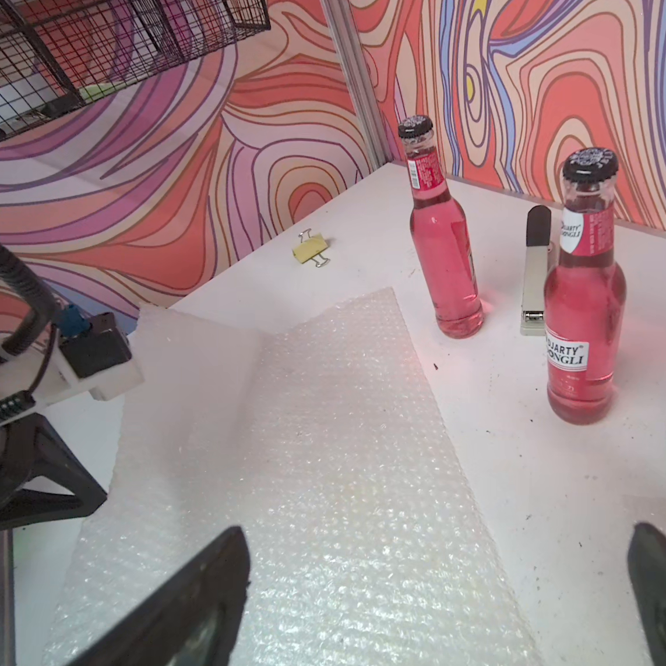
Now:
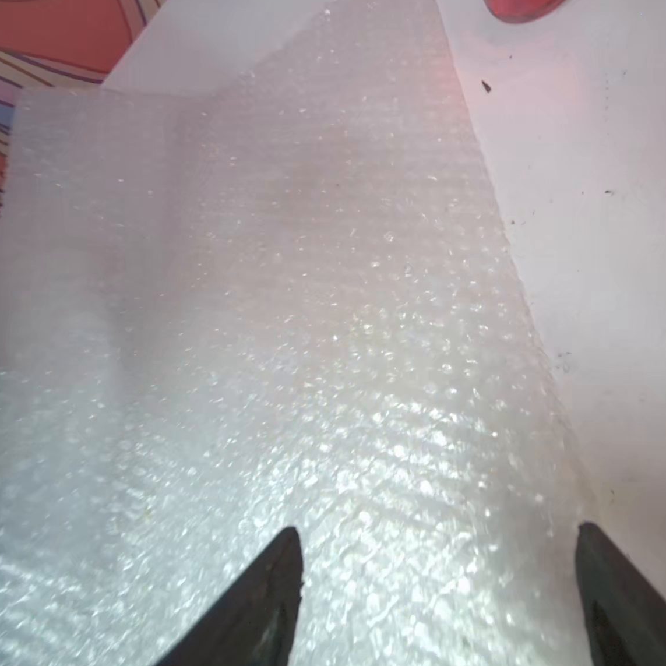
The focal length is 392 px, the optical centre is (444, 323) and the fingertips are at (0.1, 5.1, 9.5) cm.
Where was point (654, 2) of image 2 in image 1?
[513, 345]
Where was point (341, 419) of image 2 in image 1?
[356, 536]
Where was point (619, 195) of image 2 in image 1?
[492, 434]
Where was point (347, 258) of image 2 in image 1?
[357, 439]
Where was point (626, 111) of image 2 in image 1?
[498, 394]
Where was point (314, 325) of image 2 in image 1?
[337, 477]
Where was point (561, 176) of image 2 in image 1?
[468, 418]
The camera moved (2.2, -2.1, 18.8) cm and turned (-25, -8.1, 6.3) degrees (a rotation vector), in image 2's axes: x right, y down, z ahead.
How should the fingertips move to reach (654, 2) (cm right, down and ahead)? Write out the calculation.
Match in image 1: (513, 345)
Lens distortion: small, but non-square pixels can throw off triangulation
Depth ≈ 19.5 cm
Right of the camera ≈ 10.5 cm
Down from the camera ≈ -14.9 cm
Offset = (right, down, depth) − fingertips = (10.5, -14.9, 19.5) − (0.1, 5.1, 9.5) = (10.4, -20.0, 10.0) cm
Between the fingers? no
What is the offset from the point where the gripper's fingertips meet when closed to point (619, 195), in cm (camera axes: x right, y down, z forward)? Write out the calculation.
Match in image 1: (492, 434)
Lens distortion: small
Corrected for the turn = (492, 434) rotated by (25, 8.1, -6.3) degrees = (551, 251)
Disparity in x = 551 − 619 = -68 px
Pixels from centre = 551 − 444 = 107 px
Depth = (focal length × move right − pixels from centre × move ahead) / disparity = (392 × 2.2 − 107 × 18.8) / (-68) = (862.4 − 2011.6) / (-68) = -1149.2 / (-68) = 16.9 cm
Right of the camera ≈ 7.6 cm
Down from the camera ≈ -5.2 cm
Offset = (right, down, depth) − fingertips = (7.6, -5.2, 16.9) − (0.1, 5.1, 9.5) = (7.5, -10.3, 7.4) cm
Between the fingers? no
